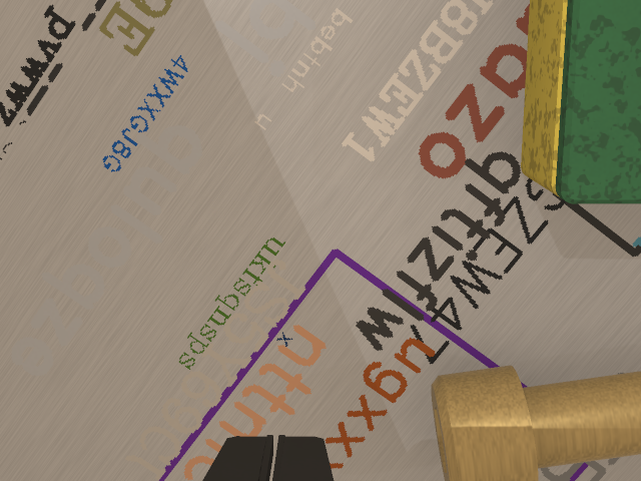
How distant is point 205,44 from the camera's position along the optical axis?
0.626 ft

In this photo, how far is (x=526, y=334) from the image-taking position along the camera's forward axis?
0.206 m

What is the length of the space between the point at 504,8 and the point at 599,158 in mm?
50

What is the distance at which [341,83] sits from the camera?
7.57 inches

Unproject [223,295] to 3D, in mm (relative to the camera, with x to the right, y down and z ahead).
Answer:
(-25, 14, 205)

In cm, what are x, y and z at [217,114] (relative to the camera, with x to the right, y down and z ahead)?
(-2.5, -3.0, 19.4)

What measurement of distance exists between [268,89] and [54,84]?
5.1cm

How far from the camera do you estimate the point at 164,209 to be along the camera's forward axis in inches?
7.87

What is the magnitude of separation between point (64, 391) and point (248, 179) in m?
0.074

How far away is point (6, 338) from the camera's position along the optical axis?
0.683 ft

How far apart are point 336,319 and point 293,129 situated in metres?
0.049

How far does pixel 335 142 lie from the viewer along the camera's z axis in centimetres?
19.6

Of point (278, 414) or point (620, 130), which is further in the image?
point (278, 414)

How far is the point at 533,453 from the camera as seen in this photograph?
0.180 meters

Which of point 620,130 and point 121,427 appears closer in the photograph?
point 620,130

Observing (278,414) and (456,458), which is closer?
(456,458)

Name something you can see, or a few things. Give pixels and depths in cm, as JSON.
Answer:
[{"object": "bolt", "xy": [590, 416], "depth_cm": 18.5}]

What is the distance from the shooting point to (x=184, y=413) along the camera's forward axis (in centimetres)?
21.2
